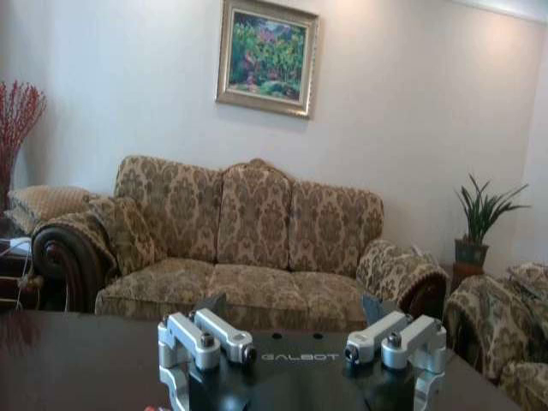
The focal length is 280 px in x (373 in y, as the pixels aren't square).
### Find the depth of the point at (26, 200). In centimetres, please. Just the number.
171.9

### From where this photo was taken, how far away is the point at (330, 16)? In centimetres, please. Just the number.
238.6

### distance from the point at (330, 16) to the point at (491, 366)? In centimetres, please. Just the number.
216.7

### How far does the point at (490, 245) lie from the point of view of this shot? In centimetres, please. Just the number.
275.8

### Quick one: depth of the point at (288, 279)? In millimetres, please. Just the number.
1873

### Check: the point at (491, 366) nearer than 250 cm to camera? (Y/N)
Y

